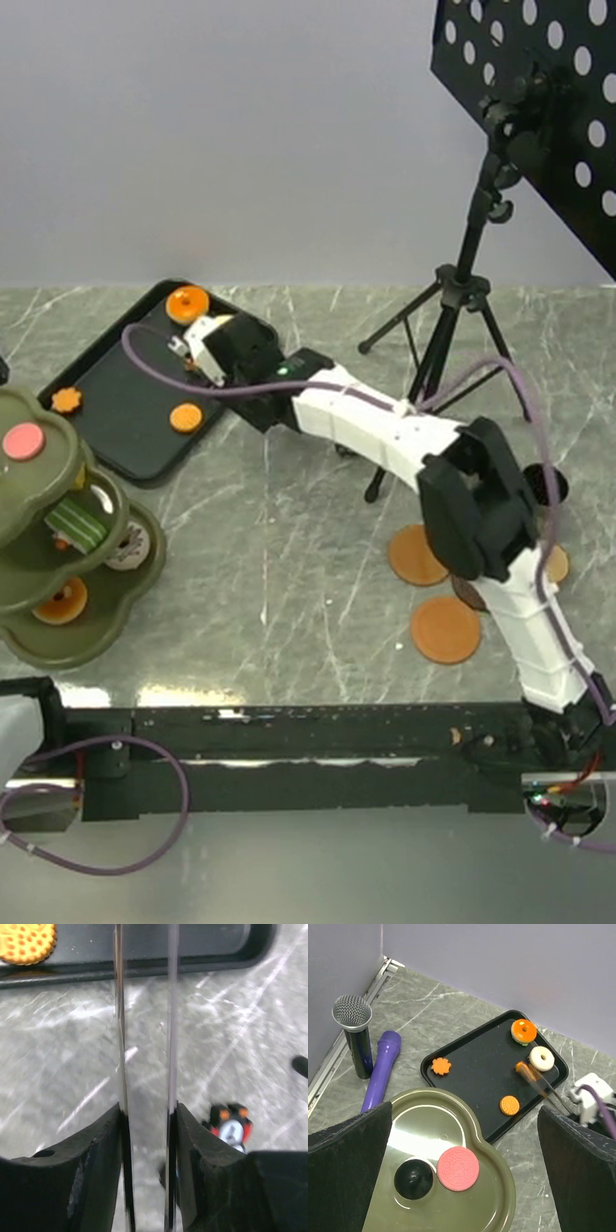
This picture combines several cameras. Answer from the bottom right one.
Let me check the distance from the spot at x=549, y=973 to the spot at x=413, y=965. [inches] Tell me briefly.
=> Taking depth into account, the spot at x=549, y=973 and the spot at x=413, y=965 are 14.1 in apart.
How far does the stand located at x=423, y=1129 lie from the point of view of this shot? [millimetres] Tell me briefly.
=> From the viewpoint of this photo, the stand located at x=423, y=1129 is 277 mm away.
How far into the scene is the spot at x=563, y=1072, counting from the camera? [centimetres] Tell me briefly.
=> Looking through the camera, the spot at x=563, y=1072 is about 66.3 cm away.
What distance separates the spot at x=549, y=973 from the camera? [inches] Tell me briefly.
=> The z-distance from the camera to the spot at x=549, y=973 is 23.2 in.
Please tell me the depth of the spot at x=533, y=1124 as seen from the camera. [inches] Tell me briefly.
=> The distance from the camera to the spot at x=533, y=1124 is 23.4 in.
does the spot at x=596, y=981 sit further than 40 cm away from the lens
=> Yes.
